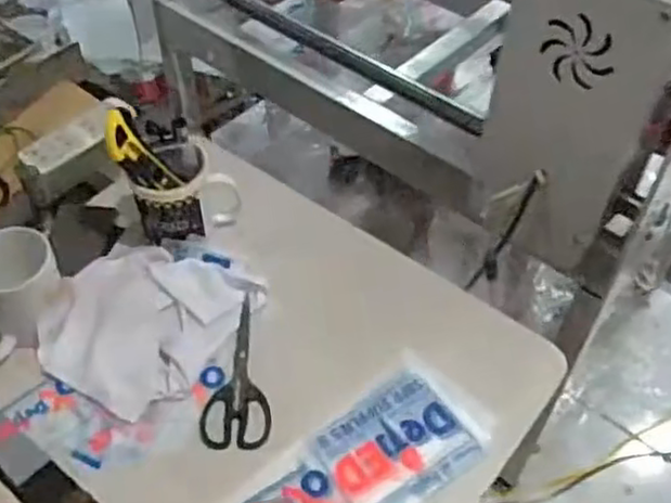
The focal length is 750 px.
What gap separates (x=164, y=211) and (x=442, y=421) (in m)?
0.346

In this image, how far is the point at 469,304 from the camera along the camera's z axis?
792mm

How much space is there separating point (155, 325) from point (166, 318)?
13mm

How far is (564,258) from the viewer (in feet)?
2.899

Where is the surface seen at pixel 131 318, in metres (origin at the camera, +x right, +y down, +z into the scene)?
(-0.203, 0.066, 0.737)

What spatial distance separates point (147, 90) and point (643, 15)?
0.868m

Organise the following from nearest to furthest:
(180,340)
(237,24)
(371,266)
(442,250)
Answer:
(180,340), (371,266), (237,24), (442,250)

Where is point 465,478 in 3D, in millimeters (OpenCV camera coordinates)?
(114, 199, 657)

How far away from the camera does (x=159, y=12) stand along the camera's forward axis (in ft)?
3.964

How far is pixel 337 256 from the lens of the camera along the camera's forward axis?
2.692 ft

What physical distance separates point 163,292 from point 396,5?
105.1cm

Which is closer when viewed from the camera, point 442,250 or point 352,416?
point 352,416

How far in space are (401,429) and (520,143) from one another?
334 millimetres

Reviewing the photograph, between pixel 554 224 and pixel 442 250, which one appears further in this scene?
pixel 442 250

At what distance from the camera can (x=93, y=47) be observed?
4.526 feet

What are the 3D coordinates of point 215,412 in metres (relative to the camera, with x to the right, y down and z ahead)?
(-0.112, 0.150, 0.693)

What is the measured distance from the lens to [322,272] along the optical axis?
0.820 meters

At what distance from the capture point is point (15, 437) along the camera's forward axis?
66.8 cm

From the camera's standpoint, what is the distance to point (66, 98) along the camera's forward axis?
3.196ft

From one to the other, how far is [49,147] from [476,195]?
0.521 meters

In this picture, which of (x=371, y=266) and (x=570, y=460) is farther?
(x=570, y=460)

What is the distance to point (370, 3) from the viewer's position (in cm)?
158.6

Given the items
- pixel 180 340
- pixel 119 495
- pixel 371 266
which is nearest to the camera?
pixel 119 495
